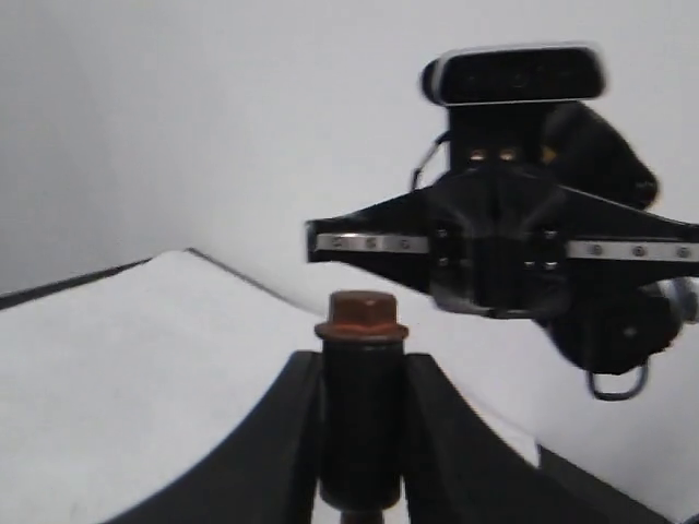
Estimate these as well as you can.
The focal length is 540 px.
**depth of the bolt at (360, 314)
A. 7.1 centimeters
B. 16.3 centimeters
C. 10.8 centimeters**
C

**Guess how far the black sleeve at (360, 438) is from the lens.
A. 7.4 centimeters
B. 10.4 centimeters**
B

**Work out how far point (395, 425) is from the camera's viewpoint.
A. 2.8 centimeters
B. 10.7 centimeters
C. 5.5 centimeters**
B

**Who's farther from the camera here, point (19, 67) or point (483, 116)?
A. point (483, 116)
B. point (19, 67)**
B

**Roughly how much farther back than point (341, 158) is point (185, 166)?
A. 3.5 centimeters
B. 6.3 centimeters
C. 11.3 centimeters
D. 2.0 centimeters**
C

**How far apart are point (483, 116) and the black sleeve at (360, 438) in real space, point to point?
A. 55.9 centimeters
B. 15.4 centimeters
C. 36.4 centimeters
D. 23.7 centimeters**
B

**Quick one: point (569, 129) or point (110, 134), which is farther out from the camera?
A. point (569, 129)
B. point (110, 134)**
B

